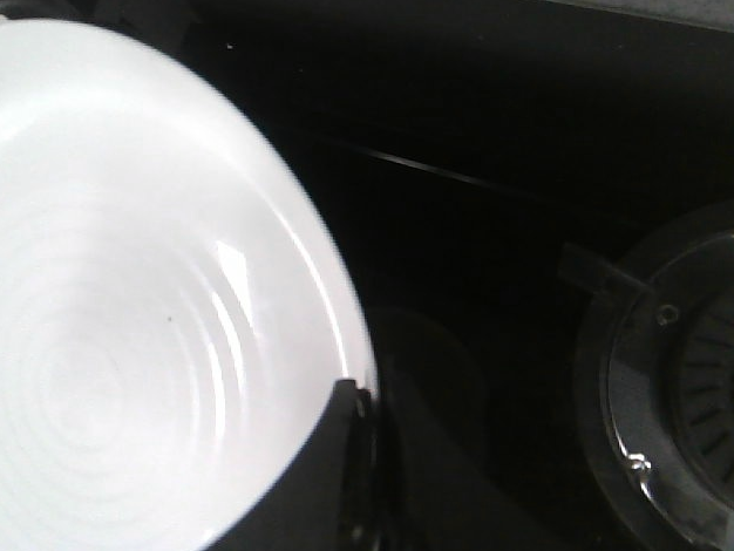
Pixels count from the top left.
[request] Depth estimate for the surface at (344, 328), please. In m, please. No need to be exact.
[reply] 0.13 metres.
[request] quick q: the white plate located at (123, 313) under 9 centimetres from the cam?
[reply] No.
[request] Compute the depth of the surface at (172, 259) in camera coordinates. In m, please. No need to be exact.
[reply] 0.14 metres.
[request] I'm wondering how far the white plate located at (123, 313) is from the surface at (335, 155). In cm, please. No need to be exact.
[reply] 21 centimetres.
